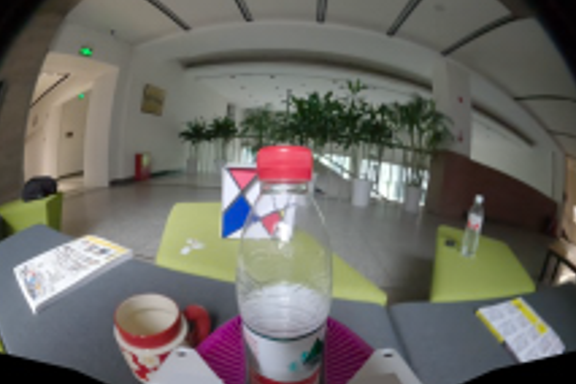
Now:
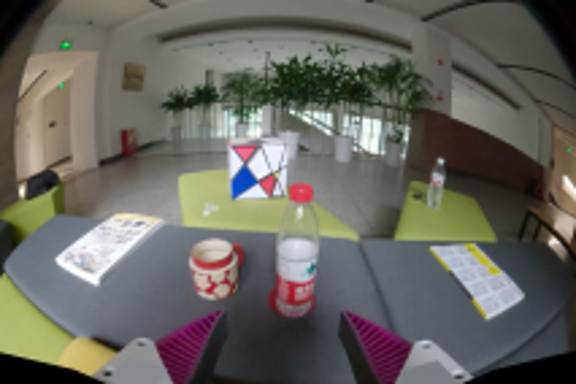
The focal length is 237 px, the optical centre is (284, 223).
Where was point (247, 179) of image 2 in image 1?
[243, 214]
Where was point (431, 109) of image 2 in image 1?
[451, 150]
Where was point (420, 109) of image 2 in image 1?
[440, 151]
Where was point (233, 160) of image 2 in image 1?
[228, 187]
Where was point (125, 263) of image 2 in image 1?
[69, 297]
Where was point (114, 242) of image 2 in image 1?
[68, 267]
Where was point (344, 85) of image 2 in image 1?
[365, 124]
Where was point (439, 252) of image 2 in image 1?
[488, 316]
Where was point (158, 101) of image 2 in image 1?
[176, 129]
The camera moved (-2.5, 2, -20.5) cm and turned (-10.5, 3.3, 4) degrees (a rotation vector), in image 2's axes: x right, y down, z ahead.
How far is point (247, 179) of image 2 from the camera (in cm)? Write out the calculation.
Same point in image 1: (243, 214)
Lens distortion: small
Corrected for the turn = (243, 214) rotated by (10.5, -3.3, -4) degrees = (226, 173)
Shift in x = 226 − 247 = -21 px
Pixels from centre = 226 − 284 = -58 px
Depth = (focal length × move right − pixels from centre × move ahead) ÷ shift = (237 × (-2.5) − (-58) × (-20.5)) ÷ (-21) = (-592.5 − 1189) ÷ (-21) = -1781.5 ÷ (-21) = 84.8 cm
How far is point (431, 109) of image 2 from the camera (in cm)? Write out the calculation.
Same point in image 1: (451, 150)
Lens distortion: too large to triangulate
Estimated depth ≈ 331.9 cm
